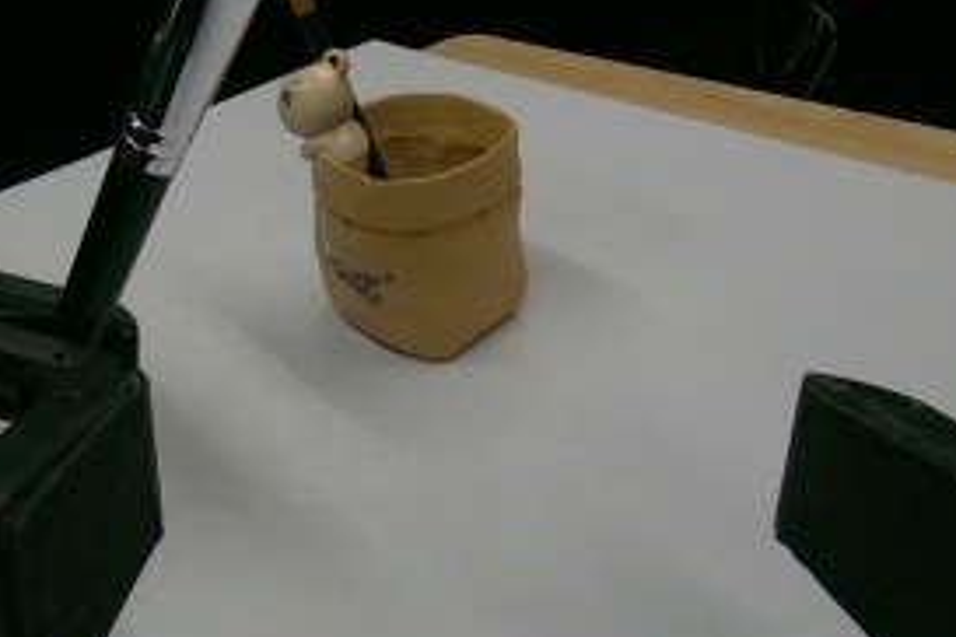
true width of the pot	8 cm
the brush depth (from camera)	14 cm
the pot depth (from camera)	26 cm
